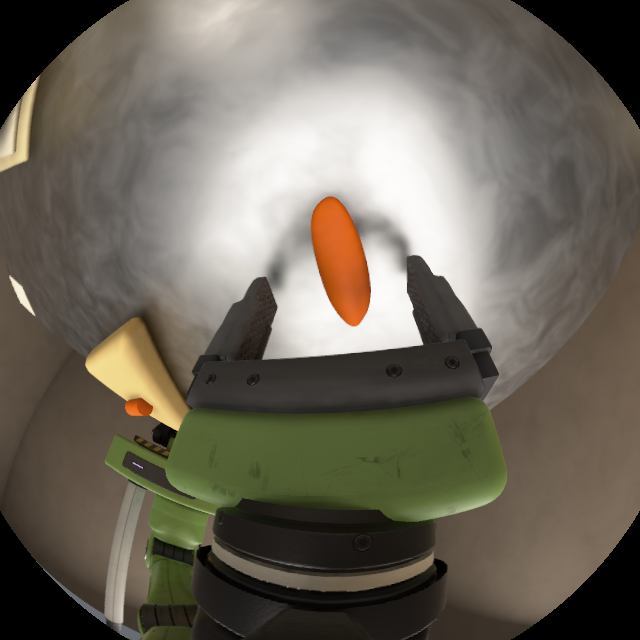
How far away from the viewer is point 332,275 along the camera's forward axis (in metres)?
0.14

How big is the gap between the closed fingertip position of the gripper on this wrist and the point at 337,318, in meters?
0.04

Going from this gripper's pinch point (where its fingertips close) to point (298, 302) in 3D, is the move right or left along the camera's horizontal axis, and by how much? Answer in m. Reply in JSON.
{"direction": "left", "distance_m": 0.029}

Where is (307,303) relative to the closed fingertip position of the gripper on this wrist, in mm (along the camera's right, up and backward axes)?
(-22, -12, -28)

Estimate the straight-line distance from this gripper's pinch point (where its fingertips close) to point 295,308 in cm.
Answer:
4.9

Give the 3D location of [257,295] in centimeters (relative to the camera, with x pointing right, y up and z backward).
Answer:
(-3.9, 1.5, -13.5)

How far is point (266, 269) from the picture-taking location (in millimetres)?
162

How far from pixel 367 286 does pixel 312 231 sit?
51mm

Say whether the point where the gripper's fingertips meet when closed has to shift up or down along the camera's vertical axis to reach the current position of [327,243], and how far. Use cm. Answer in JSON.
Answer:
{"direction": "up", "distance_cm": 1.9}

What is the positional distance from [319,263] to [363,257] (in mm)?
28

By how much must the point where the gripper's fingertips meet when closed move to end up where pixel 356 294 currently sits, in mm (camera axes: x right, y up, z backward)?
(12, -9, 4)

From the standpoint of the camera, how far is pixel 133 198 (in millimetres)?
120

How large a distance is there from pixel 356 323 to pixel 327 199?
9.1 centimetres

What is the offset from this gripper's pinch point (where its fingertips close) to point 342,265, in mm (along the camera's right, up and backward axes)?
(2, 7, 19)

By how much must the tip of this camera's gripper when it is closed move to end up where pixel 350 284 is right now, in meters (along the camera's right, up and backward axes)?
(0.007, -0.003, 0.010)

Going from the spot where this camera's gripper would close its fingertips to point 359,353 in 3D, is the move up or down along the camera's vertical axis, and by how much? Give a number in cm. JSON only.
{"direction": "down", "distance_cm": 3.6}

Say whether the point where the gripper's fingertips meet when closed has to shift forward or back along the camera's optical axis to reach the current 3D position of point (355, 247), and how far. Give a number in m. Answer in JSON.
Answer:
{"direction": "back", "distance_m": 0.024}

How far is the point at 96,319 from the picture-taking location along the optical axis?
22.3 cm

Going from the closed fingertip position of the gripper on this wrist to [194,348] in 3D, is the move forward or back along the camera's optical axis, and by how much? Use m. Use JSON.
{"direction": "forward", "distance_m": 0.081}

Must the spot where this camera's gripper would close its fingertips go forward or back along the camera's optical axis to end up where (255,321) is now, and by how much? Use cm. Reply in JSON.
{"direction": "back", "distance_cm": 2.2}
